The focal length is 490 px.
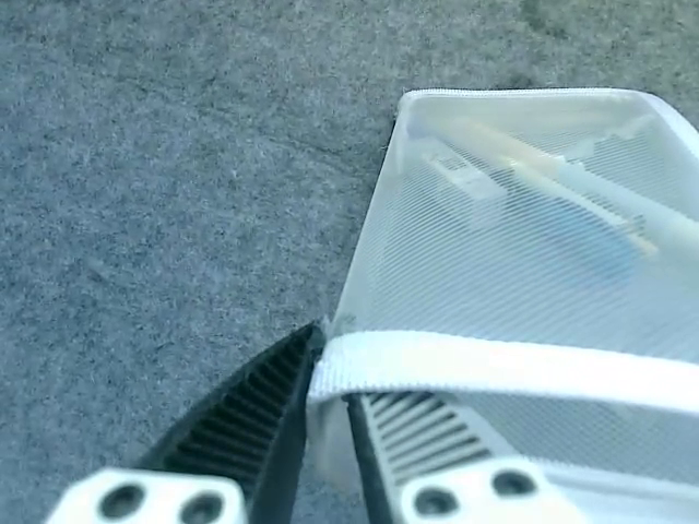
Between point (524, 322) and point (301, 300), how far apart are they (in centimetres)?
11.3

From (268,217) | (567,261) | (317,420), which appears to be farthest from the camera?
(268,217)

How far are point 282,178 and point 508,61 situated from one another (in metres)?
0.143

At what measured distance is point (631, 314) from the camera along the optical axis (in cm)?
22.3

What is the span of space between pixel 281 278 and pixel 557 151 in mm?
157

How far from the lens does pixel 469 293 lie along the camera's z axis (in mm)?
218

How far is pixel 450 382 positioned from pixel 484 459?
0.062 feet

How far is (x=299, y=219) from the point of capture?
27.2 centimetres

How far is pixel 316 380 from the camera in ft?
0.371

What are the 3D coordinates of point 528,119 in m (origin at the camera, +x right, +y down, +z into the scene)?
(0.092, -0.072, 0.254)

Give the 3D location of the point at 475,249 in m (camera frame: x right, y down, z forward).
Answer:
(0.059, -0.005, 0.230)

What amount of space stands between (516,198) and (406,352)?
16.1 cm

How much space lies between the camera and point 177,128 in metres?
0.286

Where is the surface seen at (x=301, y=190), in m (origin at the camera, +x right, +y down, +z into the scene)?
(-0.026, -0.039, 0.275)

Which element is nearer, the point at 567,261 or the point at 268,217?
the point at 567,261

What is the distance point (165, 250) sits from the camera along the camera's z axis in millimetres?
274

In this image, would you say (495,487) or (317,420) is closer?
(495,487)

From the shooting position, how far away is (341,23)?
0.948ft

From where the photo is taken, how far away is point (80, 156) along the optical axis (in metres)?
0.287

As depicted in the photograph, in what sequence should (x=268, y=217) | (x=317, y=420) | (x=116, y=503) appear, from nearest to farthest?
(x=116, y=503) → (x=317, y=420) → (x=268, y=217)

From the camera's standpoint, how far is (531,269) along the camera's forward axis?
0.751ft

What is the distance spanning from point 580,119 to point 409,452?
0.226 m
